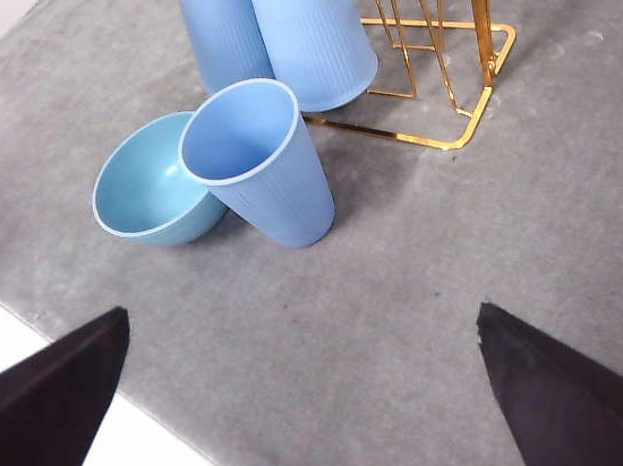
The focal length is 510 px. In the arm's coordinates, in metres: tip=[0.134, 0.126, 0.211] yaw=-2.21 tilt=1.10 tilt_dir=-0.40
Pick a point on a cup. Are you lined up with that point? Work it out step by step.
Cup: pixel (246, 145)
Spot straight below the gripper: below the image
Error right in the image ≈ -0.096 m
Error up in the image ≈ 0.204 m
Image right, in the arm's axes = (cos(yaw), sin(yaw)) = (cos(-2.21), sin(-2.21)) = (-0.597, -0.803)
Image up, in the arm's axes = (-sin(yaw), cos(yaw)) = (0.803, -0.597)
Move = error right × image right + error up × image up = -0.096 × (-0.597, -0.803) + 0.204 × (0.803, -0.597) = (0.221, -0.045) m
Target = tip + move = (0.134, 0.126) + (0.221, -0.045) = (0.355, 0.081) m
Length of the move = √(0.221² + (-0.045)²) = 0.226 m
Lined up (within 0.02 m)? 0.226 ≥ 0.02, so no
